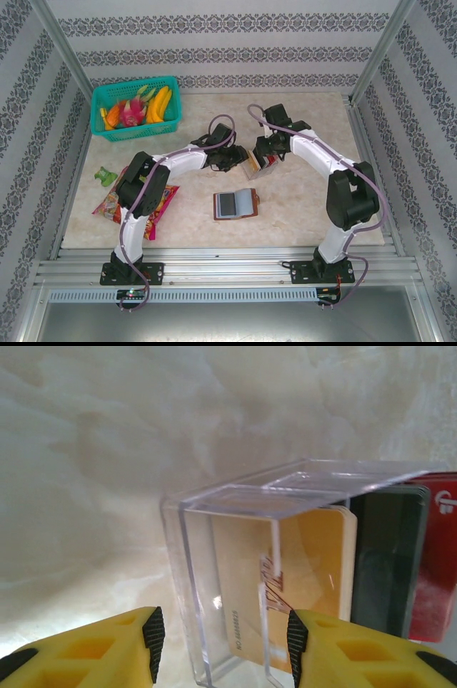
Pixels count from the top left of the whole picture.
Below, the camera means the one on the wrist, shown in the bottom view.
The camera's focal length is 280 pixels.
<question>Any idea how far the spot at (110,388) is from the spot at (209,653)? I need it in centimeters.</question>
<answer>13.6 cm</answer>
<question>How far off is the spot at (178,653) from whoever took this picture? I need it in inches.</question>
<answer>5.5 in</answer>
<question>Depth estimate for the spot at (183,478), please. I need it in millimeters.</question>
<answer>119 mm</answer>
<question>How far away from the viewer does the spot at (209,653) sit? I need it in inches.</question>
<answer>6.0 in</answer>
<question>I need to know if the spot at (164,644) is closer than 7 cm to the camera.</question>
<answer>no</answer>
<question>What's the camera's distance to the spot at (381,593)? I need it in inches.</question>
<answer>4.6 in</answer>
